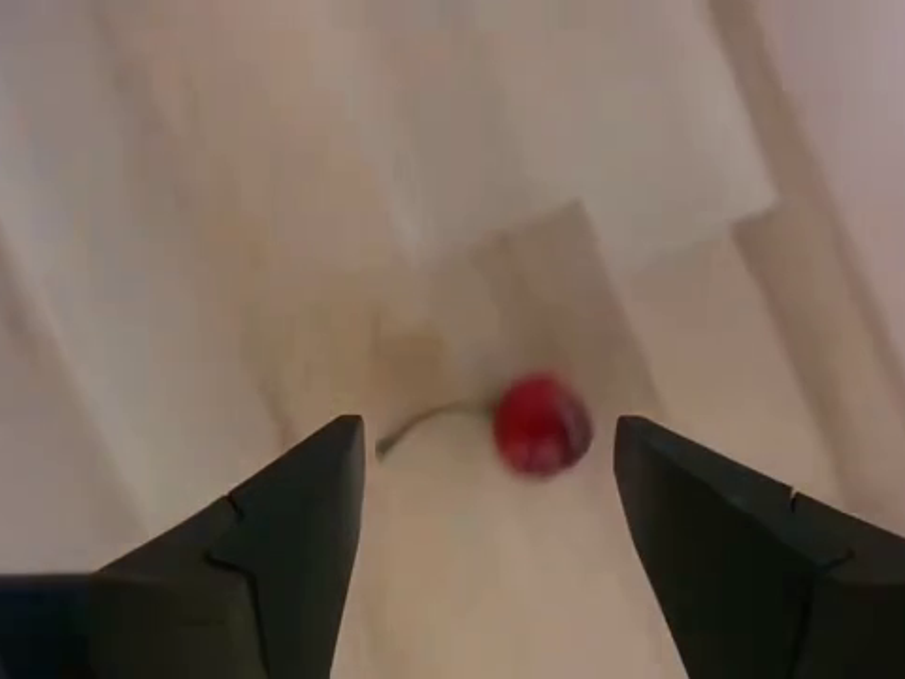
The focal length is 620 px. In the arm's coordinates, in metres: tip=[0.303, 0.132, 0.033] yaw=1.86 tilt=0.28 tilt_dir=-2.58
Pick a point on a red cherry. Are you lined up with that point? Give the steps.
Red cherry: pixel (543, 425)
Spot straight below the gripper: (506, 407)
Error right in the picture ≈ 0.009 m
Error up in the picture ≈ -0.003 m
Picture right, in the arm's axes = (cos(yaw), sin(yaw)) = (cos(1.86), sin(1.86)) = (-0.285, 0.958)
Picture up, in the arm's axes = (-sin(yaw), cos(yaw)) = (-0.958, -0.285)
Move = error right * picture right + error up * picture up = 0.009 * (-0.285, 0.958) + (-0.003) * (-0.958, -0.285) = (0.000, 0.009) m
Target = tip + move = (0.303, 0.132) + (0.000, 0.009) = (0.303, 0.141) m
Distance to move = sqrt(0.000^2 + 0.009^2) = 0.009 m
Lined up (within 0.02 m)? 0.009 < 0.02, so yes
